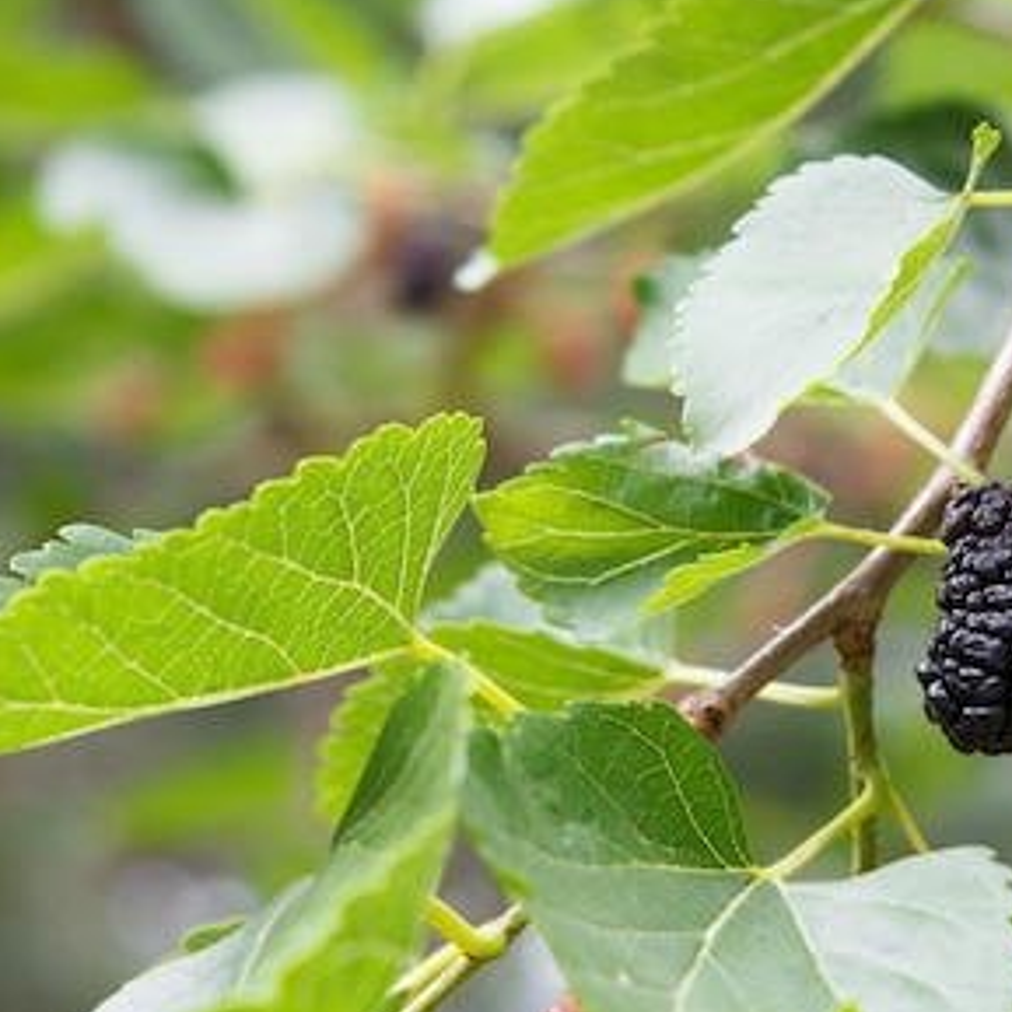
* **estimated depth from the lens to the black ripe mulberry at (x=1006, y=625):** 32.3 cm
